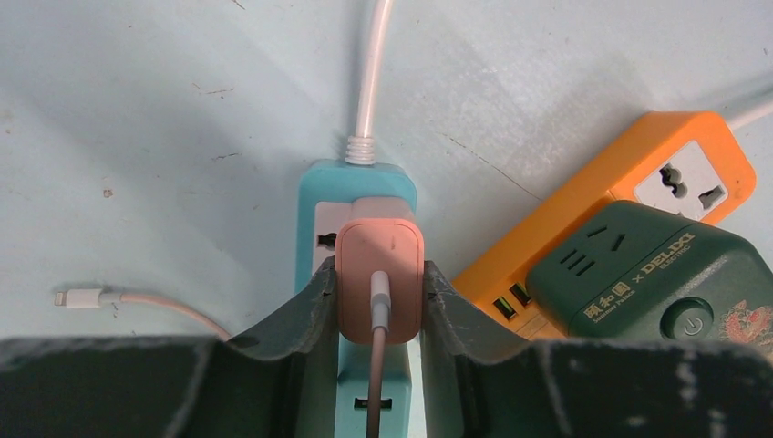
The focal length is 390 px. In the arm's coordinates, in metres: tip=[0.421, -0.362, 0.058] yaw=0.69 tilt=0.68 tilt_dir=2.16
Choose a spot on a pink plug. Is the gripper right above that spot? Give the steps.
Pink plug: pixel (379, 245)
Spot straight below the gripper: (385, 269)
Offset right in the image ≈ -0.003 m
Offset up in the image ≈ 0.017 m
Image right, in the arm's axes = (cos(yaw), sin(yaw)) = (cos(0.69), sin(0.69)) = (0.771, 0.637)
Image up, in the arm's axes = (-sin(yaw), cos(yaw)) = (-0.637, 0.771)
Move = offset right · image right + offset up · image up = -0.003 · (0.771, 0.637) + 0.017 · (-0.637, 0.771) = (-0.013, 0.011) m
Goal = tip + move = (0.421, -0.362) + (-0.013, 0.011) = (0.408, -0.351) m
Length of the move = √((-0.013)² + 0.011²) = 0.017 m
Lined up (within 0.02 m)? 0.017 < 0.02, so yes
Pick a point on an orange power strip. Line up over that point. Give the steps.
Orange power strip: pixel (638, 169)
Spot straight below the gripper: (385, 269)
Offset right in the image ≈ 0.109 m
Offset up in the image ≈ 0.036 m
Image right, in the arm's axes = (cos(yaw), sin(yaw)) = (cos(0.69), sin(0.69)) = (0.771, 0.637)
Image up, in the arm's axes = (-sin(yaw), cos(yaw)) = (-0.637, 0.771)
Move = offset right · image right + offset up · image up = 0.109 · (0.771, 0.637) + 0.036 · (-0.637, 0.771) = (0.061, 0.097) m
Goal = tip + move = (0.421, -0.362) + (0.061, 0.097) = (0.482, -0.265) m
Length of the move = √(0.061² + 0.097²) = 0.115 m
Lined up to begin with (within 0.02 m)? 0.115 ≥ 0.02, so no
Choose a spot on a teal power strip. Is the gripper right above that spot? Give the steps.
Teal power strip: pixel (320, 196)
Spot straight below the gripper: (385, 269)
Offset right in the image ≈ -0.025 m
Offset up in the image ≈ 0.027 m
Image right, in the arm's axes = (cos(yaw), sin(yaw)) = (cos(0.69), sin(0.69)) = (0.771, 0.637)
Image up, in the arm's axes = (-sin(yaw), cos(yaw)) = (-0.637, 0.771)
Move = offset right · image right + offset up · image up = -0.025 · (0.771, 0.637) + 0.027 · (-0.637, 0.771) = (-0.036, 0.005) m
Goal = tip + move = (0.421, -0.362) + (-0.036, 0.005) = (0.385, -0.357) m
Length of the move = √((-0.036)² + 0.005²) = 0.036 m
Lined up (within 0.02 m)? 0.036 ≥ 0.02, so no
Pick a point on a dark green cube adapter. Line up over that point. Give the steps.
Dark green cube adapter: pixel (652, 274)
Spot straight below the gripper: (385, 269)
Offset right in the image ≈ 0.078 m
Offset up in the image ≈ 0.008 m
Image right, in the arm's axes = (cos(yaw), sin(yaw)) = (cos(0.69), sin(0.69)) = (0.771, 0.637)
Image up, in the arm's axes = (-sin(yaw), cos(yaw)) = (-0.637, 0.771)
Move = offset right · image right + offset up · image up = 0.078 · (0.771, 0.637) + 0.008 · (-0.637, 0.771) = (0.055, 0.056) m
Goal = tip + move = (0.421, -0.362) + (0.055, 0.056) = (0.476, -0.306) m
Length of the move = √(0.055² + 0.056²) = 0.078 m
Lined up to begin with (within 0.02 m)? 0.078 ≥ 0.02, so no
